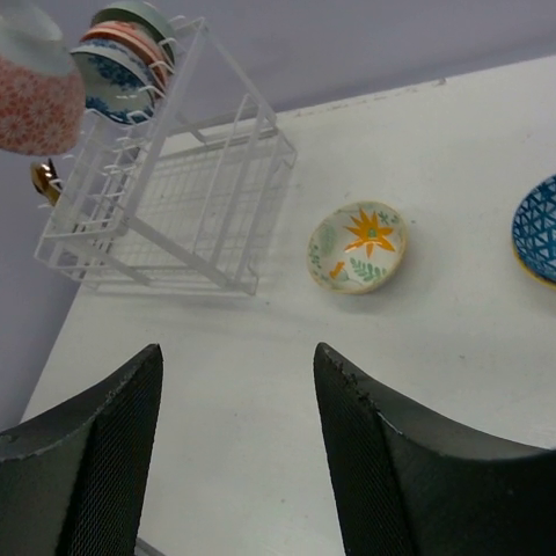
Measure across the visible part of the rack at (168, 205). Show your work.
True span: about 36.3 cm
Opposite edges: (138, 285), (214, 36)
Span in the image = sqrt((214 - 138)^2 + (285 - 36)^2) = 260 px
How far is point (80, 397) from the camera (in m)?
0.10
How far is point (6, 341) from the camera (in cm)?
86.8
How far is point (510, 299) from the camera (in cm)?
45.4
